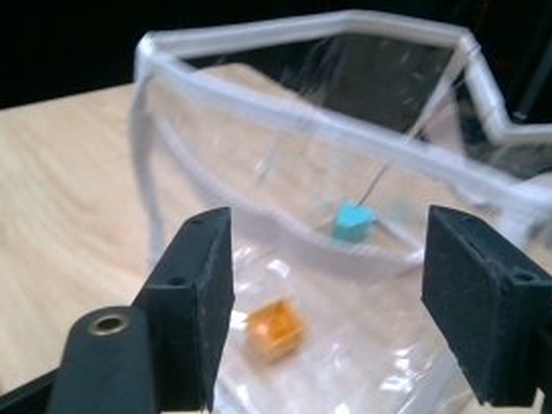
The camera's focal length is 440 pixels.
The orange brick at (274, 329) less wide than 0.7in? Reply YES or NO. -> NO.
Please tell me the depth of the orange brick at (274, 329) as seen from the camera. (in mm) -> The camera is 312mm from the orange brick at (274, 329).
